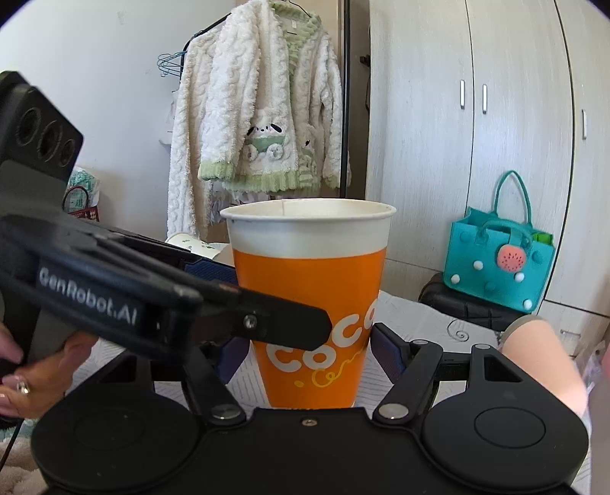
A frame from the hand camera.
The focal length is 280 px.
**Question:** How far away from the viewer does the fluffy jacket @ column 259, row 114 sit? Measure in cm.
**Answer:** 68 centimetres

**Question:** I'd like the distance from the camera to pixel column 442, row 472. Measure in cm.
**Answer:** 4 centimetres

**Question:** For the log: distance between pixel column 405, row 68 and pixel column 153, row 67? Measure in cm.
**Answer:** 119 centimetres

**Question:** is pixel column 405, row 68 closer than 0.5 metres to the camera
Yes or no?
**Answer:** No

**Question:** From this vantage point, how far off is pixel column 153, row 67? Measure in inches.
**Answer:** 40 inches

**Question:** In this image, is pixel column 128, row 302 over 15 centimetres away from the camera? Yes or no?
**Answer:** No

